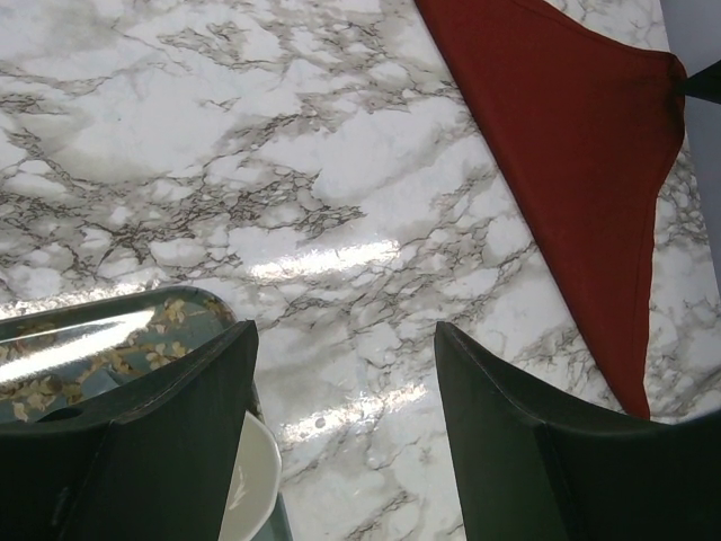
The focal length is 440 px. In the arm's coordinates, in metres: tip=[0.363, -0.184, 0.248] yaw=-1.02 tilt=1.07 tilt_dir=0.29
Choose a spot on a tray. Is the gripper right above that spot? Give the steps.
Tray: pixel (63, 355)
Spot straight below the gripper: (235, 335)
Error right in the image ≈ -0.115 m
Error up in the image ≈ -0.014 m
Image right, in the arm's axes = (cos(yaw), sin(yaw)) = (cos(-1.02), sin(-1.02)) = (0.523, -0.852)
Image up, in the arm's axes = (-sin(yaw), cos(yaw)) = (0.852, 0.523)
Move = error right × image right + error up × image up = -0.115 × (0.523, -0.852) + (-0.014) × (0.852, 0.523) = (-0.072, 0.091) m
New position = tip + move = (0.363, -0.184) + (-0.072, 0.091) = (0.291, -0.093) m
Length of the move = √((-0.072)² + 0.091²) = 0.116 m
Lined up (within 0.02 m)? 0.116 ≥ 0.02, so no
